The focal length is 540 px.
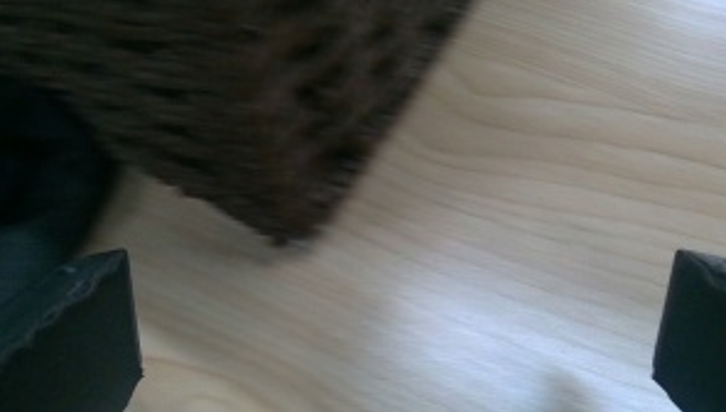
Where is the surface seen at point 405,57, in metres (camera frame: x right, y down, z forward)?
(0.012, -0.041, 0.151)

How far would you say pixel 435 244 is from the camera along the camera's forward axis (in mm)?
141

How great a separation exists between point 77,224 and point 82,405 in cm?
9.4

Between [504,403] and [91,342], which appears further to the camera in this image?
[504,403]

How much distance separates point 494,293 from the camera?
0.133 meters

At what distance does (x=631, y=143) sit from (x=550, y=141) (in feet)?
0.072

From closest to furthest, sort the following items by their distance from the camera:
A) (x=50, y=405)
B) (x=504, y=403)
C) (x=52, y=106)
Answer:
1. (x=50, y=405)
2. (x=504, y=403)
3. (x=52, y=106)

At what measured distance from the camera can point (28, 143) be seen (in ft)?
0.474

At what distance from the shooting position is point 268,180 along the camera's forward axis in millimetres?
114

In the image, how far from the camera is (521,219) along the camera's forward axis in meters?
0.143

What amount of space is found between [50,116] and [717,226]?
179 mm

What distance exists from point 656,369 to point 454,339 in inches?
1.89

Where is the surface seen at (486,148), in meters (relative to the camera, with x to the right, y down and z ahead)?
(0.036, -0.016, 0.156)

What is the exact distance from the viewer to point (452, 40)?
0.588 ft

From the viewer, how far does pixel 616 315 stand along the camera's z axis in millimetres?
127

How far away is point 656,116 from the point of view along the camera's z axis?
0.157m
